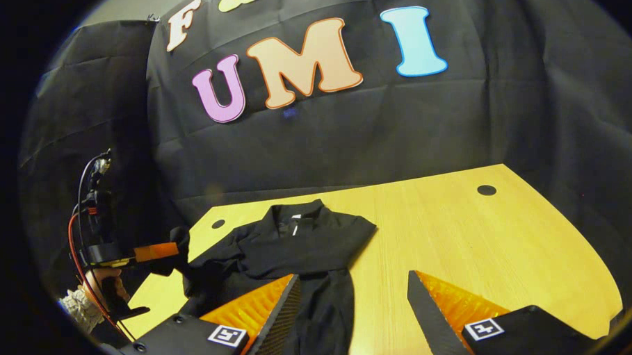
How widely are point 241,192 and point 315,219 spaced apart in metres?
0.553

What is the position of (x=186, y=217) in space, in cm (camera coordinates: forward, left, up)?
(115.3, 75.4, -23.4)

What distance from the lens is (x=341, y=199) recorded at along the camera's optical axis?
2.155 ft

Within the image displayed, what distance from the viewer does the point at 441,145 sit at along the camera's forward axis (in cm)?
67.4

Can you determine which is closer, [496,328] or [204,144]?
[496,328]

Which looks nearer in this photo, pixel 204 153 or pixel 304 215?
pixel 304 215

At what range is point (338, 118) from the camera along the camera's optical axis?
2.527ft

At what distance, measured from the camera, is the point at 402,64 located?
2.032 ft

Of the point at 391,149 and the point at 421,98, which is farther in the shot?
the point at 391,149

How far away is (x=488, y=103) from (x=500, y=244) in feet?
1.738

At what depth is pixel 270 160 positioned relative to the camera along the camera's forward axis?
0.915 meters

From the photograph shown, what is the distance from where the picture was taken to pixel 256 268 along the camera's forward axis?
0.454m

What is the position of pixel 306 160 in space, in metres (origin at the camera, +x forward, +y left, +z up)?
(0.870, 0.037, 0.076)

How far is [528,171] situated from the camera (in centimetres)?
57.6

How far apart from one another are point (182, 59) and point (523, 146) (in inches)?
56.99

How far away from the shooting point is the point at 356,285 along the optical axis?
1.146 feet

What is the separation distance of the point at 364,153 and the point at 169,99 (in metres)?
0.951

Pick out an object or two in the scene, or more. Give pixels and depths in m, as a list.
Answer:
- yellow wooden bench (496, 252): 0.299 m
